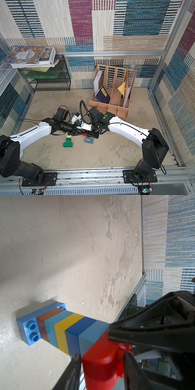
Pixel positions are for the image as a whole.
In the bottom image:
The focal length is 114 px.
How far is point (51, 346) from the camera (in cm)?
18.8
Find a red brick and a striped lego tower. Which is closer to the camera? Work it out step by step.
Red brick: at (101, 364), depth: about 8.4 cm
Striped lego tower: at (58, 329), depth: about 13.0 cm
Compare the depths: 8.4 < 13.0
Closer to the camera: red brick
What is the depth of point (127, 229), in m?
0.38
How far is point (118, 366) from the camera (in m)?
0.09
